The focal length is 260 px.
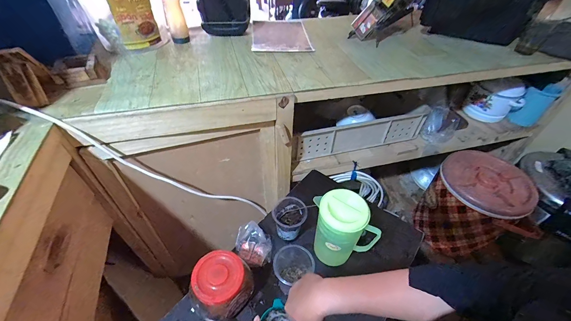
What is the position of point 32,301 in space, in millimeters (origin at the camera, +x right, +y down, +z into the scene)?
(-453, 252, 464)

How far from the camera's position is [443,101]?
3.756 ft

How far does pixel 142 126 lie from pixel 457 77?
0.936 meters

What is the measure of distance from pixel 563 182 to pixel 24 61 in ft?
5.254

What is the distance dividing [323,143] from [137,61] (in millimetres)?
677

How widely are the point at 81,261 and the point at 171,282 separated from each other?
1.910 ft

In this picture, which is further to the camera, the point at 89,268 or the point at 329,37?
the point at 329,37

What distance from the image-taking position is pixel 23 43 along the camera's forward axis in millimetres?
664

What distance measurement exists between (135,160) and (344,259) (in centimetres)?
64.2

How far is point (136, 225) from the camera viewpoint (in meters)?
0.909

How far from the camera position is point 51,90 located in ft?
2.180

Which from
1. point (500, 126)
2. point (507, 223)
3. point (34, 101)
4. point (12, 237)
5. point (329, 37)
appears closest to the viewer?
point (12, 237)

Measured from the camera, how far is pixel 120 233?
2.930ft

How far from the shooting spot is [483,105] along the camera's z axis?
1.124m

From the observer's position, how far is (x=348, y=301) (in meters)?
0.388

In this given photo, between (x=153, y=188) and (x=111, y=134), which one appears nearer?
(x=111, y=134)

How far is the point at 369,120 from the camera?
0.948 m

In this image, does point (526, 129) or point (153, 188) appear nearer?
point (153, 188)

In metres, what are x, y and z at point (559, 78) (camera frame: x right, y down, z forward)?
(1.078, -0.325, 1.023)

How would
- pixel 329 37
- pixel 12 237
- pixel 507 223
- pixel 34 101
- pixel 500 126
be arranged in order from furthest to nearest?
pixel 500 126 > pixel 329 37 > pixel 507 223 > pixel 34 101 > pixel 12 237

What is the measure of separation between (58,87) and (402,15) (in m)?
1.166

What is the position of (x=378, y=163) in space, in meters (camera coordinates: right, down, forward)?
(0.376, 0.013, 1.048)

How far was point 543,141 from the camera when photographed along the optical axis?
1.224 meters
